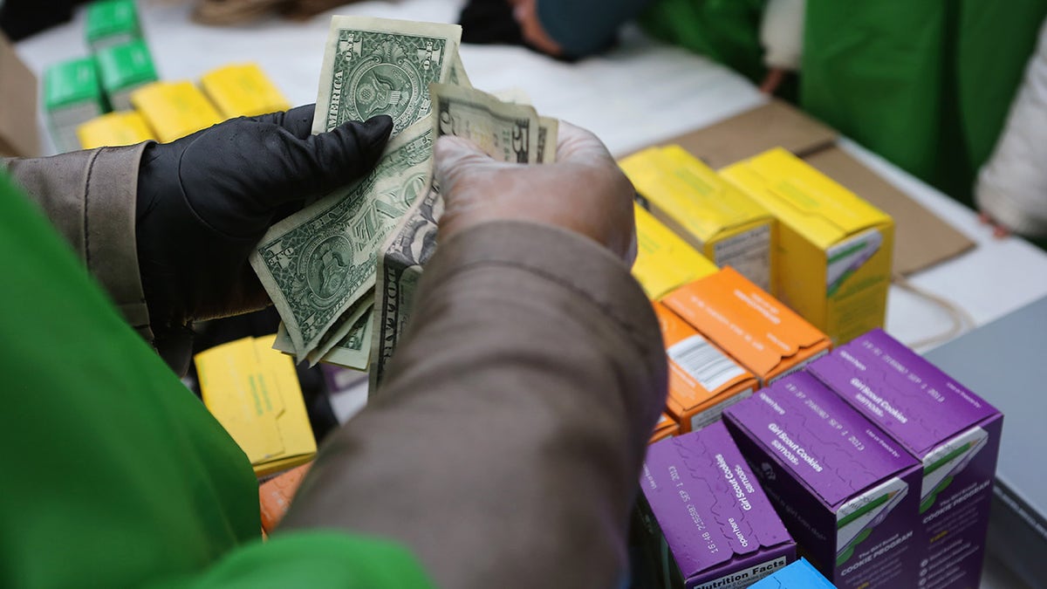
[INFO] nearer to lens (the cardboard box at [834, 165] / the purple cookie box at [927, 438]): the purple cookie box
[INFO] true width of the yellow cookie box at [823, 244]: 8.1 centimeters
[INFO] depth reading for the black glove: 69.3 centimeters
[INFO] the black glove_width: 9.9 centimeters
